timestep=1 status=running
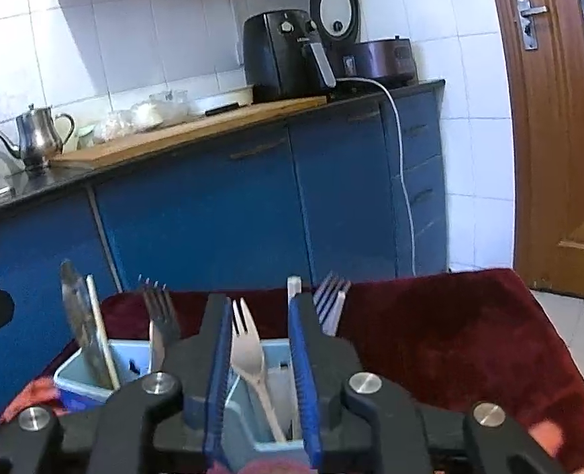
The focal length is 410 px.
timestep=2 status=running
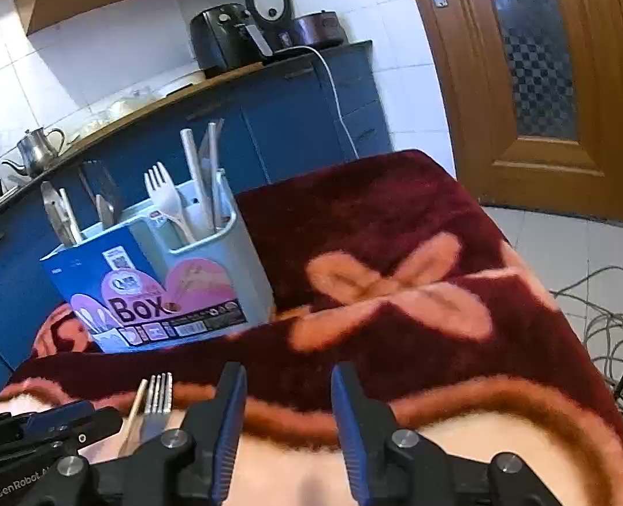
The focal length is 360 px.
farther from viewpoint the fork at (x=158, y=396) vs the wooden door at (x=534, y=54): The wooden door.
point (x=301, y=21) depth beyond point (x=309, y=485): 1025 mm.
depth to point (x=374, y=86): 1403 mm.
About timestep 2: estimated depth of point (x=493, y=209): 1383 mm.
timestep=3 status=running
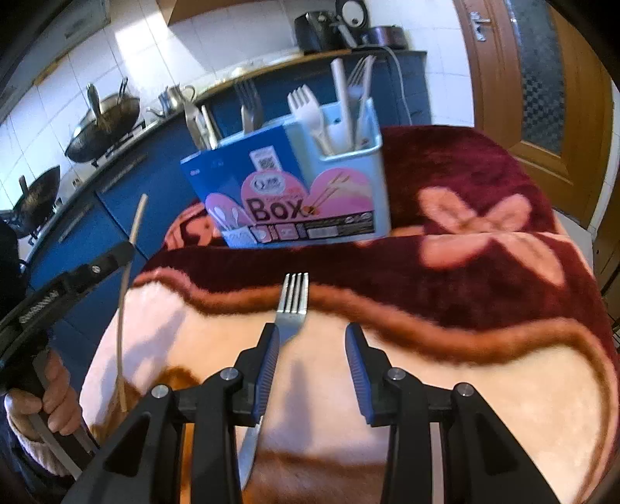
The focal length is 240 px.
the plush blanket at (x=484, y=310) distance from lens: 128 mm.
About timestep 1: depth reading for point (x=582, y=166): 1080 mm.
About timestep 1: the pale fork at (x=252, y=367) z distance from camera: 265 mm.
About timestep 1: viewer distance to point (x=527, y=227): 1301 mm.
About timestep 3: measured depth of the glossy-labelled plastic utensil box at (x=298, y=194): 185 mm.
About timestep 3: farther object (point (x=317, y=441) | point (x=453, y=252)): Point (x=453, y=252).
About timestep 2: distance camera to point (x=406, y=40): 1219 mm.
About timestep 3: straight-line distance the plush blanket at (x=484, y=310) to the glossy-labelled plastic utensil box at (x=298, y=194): 166 mm.
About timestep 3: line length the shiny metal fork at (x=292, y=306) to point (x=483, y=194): 236 mm.
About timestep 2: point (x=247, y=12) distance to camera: 1066 mm.
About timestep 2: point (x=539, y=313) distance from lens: 194 mm.
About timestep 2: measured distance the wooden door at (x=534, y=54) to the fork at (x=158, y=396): 1431 mm.
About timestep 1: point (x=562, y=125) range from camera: 1083 mm.
